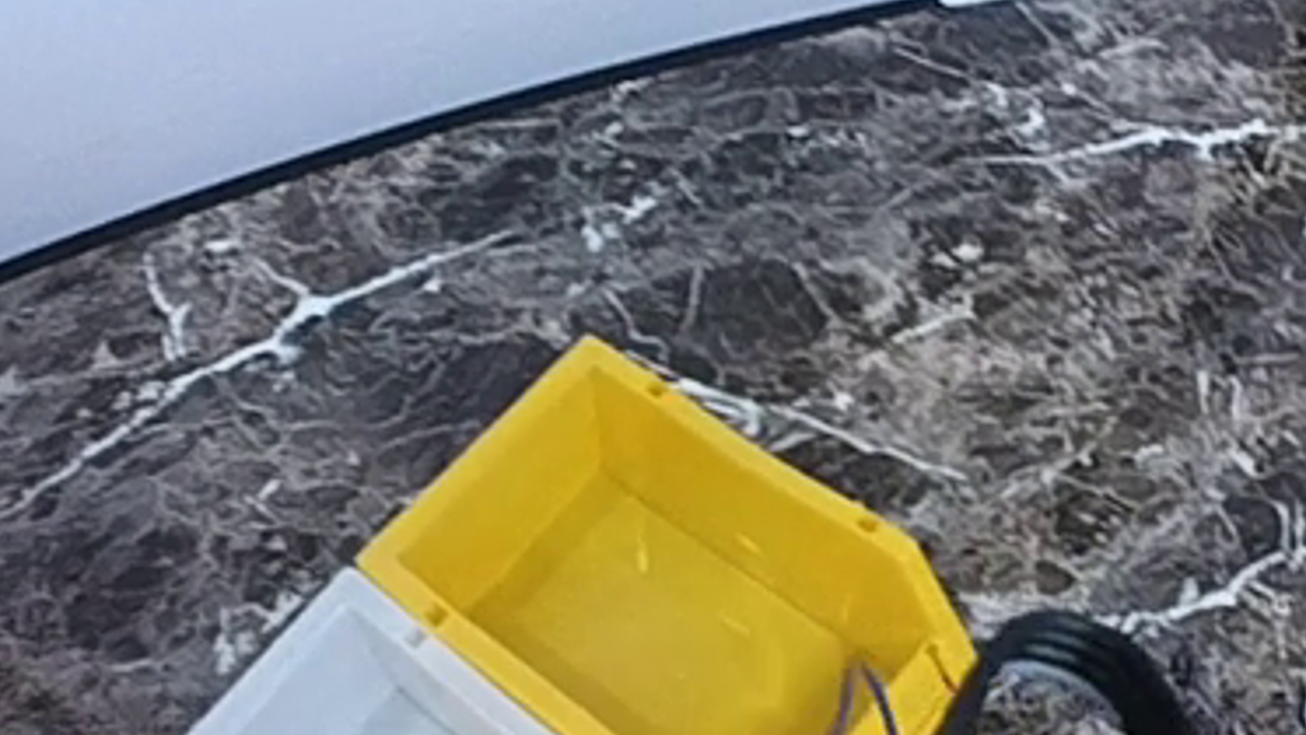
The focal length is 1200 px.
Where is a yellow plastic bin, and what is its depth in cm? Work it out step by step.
Location: (624, 561)
Opposite edges: (483, 437), (834, 715)
Size in the image = sqrt((834 - 483)**2 + (715 - 437)**2) = 448 px
Actual size ~ 16.3 cm
Distance = focal length * actual size / size in the image = 1200 * 16.3 / 448 = 43.7 cm
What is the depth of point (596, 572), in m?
0.457
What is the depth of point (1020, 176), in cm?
60.3
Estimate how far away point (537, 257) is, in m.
0.542
